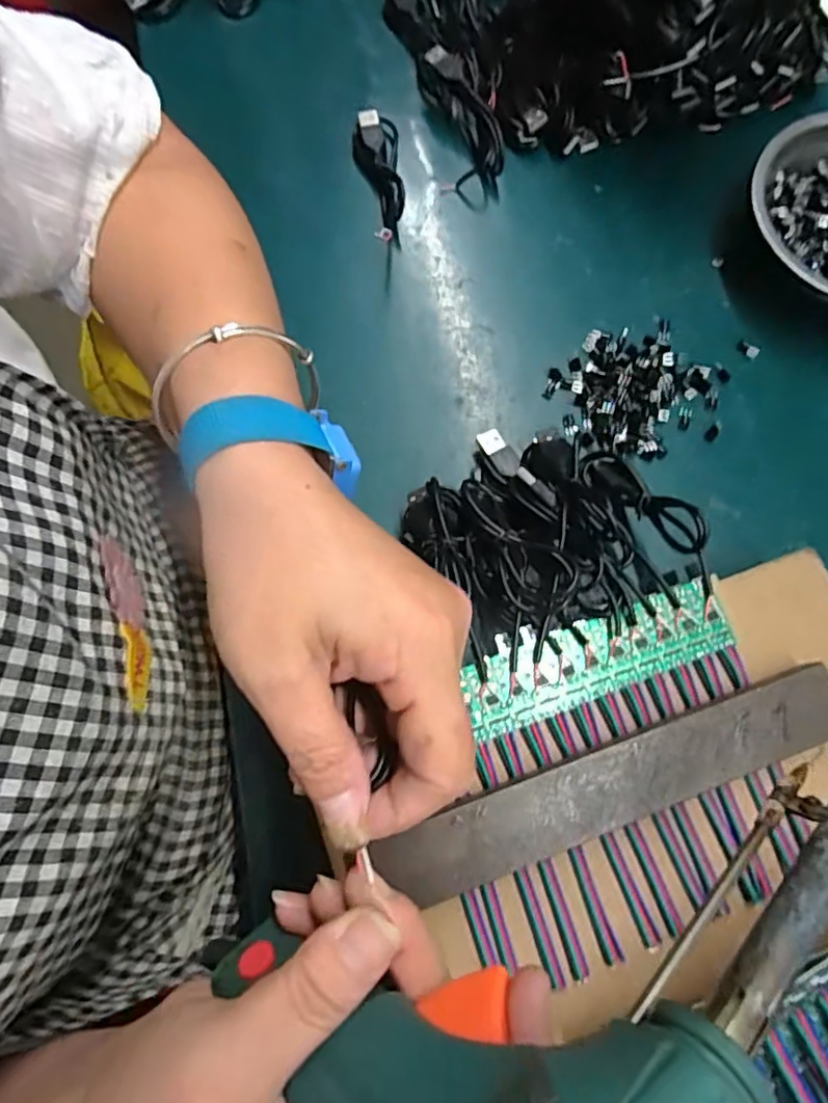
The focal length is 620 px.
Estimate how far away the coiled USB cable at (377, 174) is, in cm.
37.1
